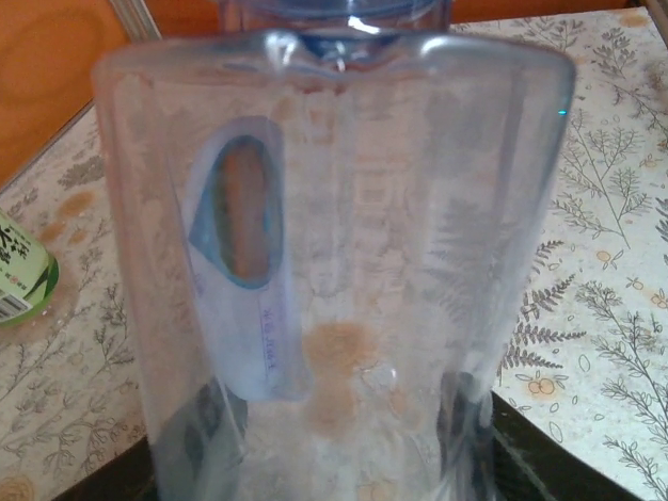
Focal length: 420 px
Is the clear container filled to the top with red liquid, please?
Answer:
No, it isn't.
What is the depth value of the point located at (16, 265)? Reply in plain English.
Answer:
Approximately 28.5 centimeters.
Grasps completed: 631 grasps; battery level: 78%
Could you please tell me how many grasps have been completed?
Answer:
631 grasps
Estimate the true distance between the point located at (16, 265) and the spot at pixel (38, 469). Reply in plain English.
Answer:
They're about 13.3 centimeters apart.
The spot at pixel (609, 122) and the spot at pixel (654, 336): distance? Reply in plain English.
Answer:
About 21.1 centimeters, straight-line.
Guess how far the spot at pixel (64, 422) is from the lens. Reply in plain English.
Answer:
Approximately 27.5 centimeters.
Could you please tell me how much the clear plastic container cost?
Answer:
Sorry, I can't tell from a photo.
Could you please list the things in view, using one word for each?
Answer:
Container, can, tablecloth, gripper
